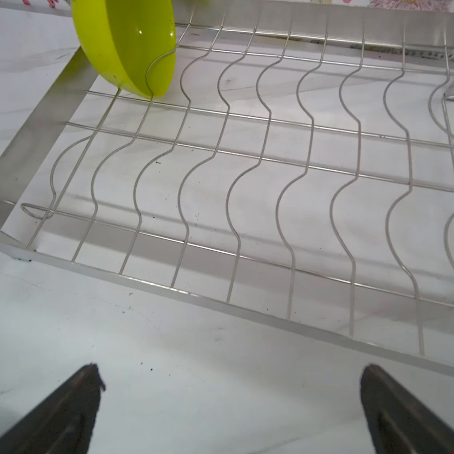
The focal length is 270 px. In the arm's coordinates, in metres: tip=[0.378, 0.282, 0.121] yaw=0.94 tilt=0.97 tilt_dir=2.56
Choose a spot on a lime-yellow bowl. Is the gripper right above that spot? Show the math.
Lime-yellow bowl: pixel (144, 35)
Where the gripper would land: (234, 382)
Gap right in the picture: about -0.080 m
Gap up in the picture: about 0.284 m
Picture right, in the arm's axes = (cos(yaw), sin(yaw)) = (cos(0.94), sin(0.94)) = (0.590, 0.808)
Picture up, in the arm's axes = (-sin(yaw), cos(yaw)) = (-0.808, 0.590)
Move = gap right * picture right + gap up * picture up = -0.080 * (0.590, 0.808) + 0.284 * (-0.808, 0.590) = (-0.277, 0.103) m
New position = tip + move = (0.378, 0.282) + (-0.277, 0.103) = (0.101, 0.385) m
Distance to move = sqrt((-0.277)^2 + 0.103^2) = 0.296 m
Lined up (within 0.02 m)? 0.296 >= 0.02, so no
